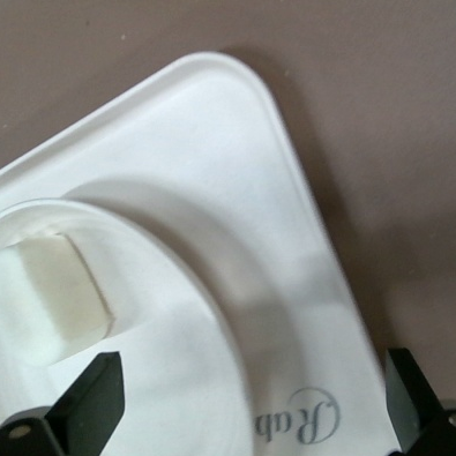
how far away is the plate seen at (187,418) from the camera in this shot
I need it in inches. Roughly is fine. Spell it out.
nine inches
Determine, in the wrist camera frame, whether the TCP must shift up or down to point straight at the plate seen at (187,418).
down
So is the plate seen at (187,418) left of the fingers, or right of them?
left
